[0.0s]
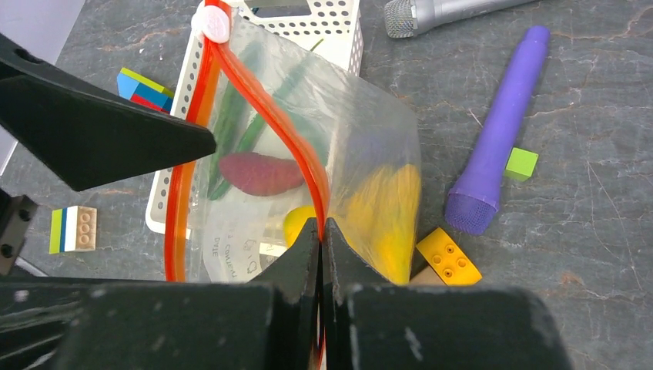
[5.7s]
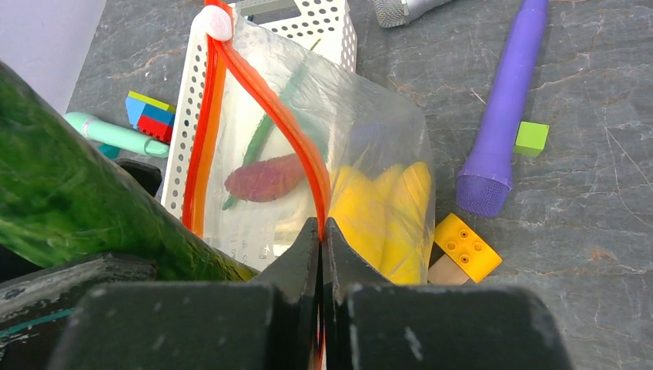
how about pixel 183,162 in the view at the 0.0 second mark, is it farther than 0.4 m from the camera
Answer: no
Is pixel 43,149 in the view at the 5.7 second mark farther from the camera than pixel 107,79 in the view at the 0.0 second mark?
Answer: no
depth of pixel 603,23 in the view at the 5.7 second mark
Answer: 0.333 m
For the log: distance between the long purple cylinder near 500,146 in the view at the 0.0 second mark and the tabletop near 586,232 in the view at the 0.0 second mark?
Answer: 0.119 m
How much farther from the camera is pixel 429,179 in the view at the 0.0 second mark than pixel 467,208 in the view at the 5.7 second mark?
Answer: 0.056 m
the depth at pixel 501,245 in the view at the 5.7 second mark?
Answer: 0.327 m
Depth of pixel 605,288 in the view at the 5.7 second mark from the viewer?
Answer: 0.292 m
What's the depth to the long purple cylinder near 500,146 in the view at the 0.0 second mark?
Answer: 0.330 m
